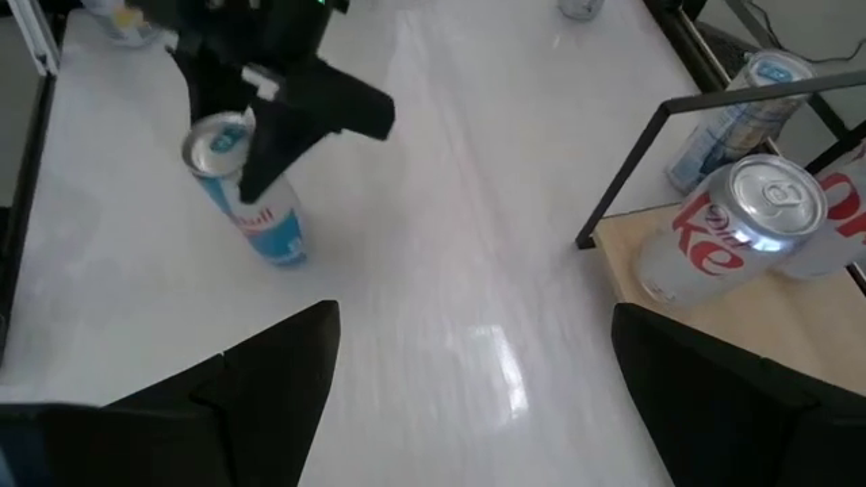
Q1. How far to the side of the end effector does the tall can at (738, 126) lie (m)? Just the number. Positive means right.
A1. +0.246

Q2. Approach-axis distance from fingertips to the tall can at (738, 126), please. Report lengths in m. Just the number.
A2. 0.291

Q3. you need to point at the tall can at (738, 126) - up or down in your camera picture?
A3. up

